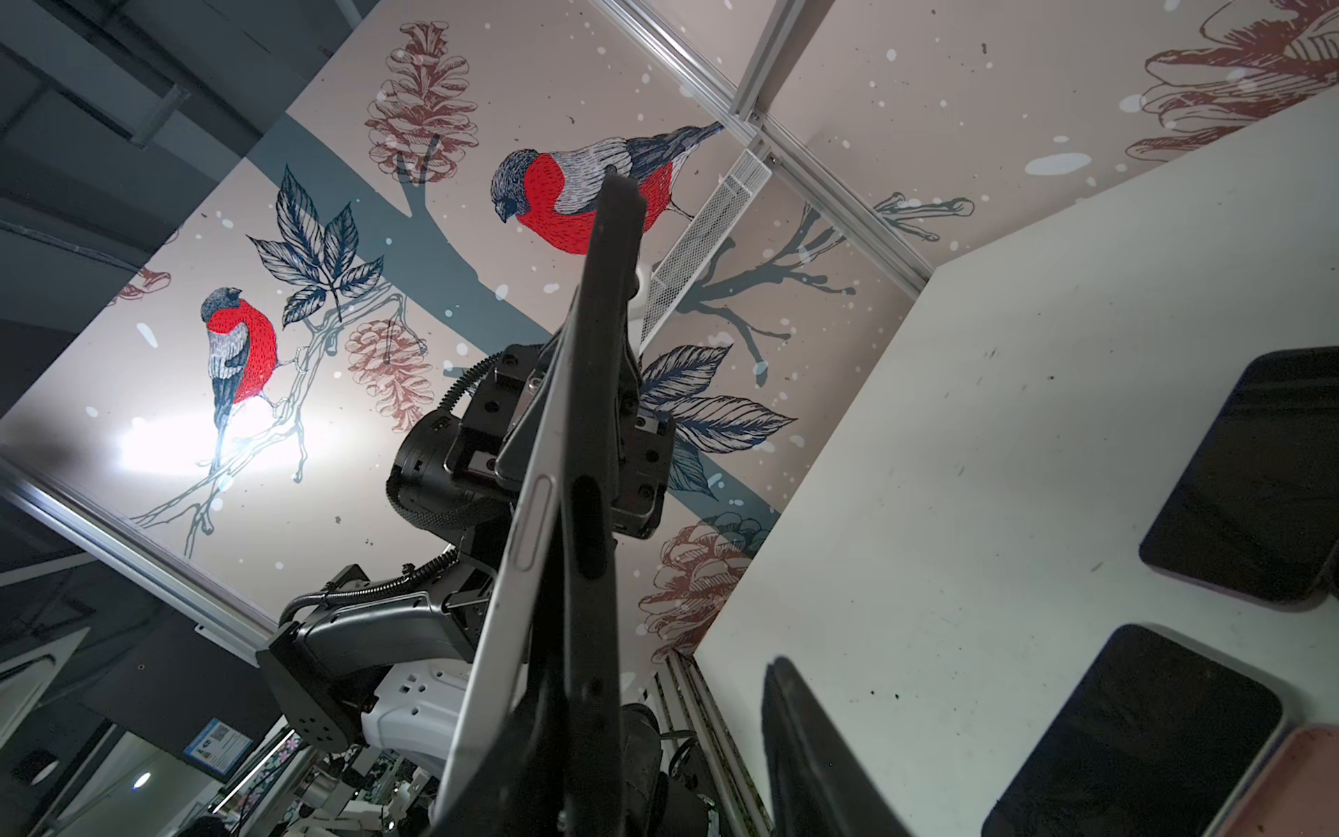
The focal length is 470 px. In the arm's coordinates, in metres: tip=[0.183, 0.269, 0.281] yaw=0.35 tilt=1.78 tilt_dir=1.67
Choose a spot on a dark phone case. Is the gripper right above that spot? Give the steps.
Dark phone case: at (1164, 725)
Going straight down, the gripper lands: below the image
Offset right in the image ≈ 0.073 m
Offset up in the image ≈ 0.119 m
Image right, in the arm's axes = (cos(yaw), sin(yaw)) = (cos(0.35), sin(0.35)) = (0.939, 0.343)
Image up, in the arm's axes = (-sin(yaw), cos(yaw)) = (-0.343, 0.939)
Move = offset right × image right + offset up × image up = 0.073 × (0.939, 0.343) + 0.119 × (-0.343, 0.939) = (0.028, 0.137) m
New position = tip + move = (0.183, 0.269) + (0.028, 0.137) = (0.211, 0.406) m
Distance to move = √(0.028² + 0.137²) = 0.140 m
Lined up (within 0.02 m)? 0.140 ≥ 0.02, so no
